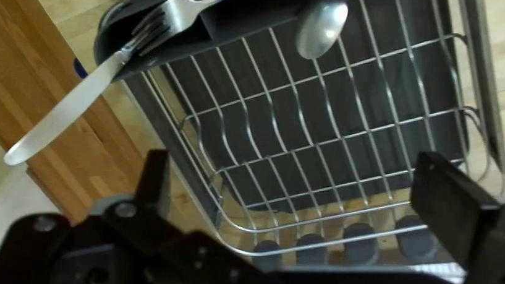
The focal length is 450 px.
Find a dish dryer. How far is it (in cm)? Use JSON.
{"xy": [295, 133], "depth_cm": 53.8}
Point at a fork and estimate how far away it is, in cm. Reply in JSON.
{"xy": [171, 18], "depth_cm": 35.7}
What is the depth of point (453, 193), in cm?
13.3
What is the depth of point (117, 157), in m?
1.895
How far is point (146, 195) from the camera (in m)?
0.125
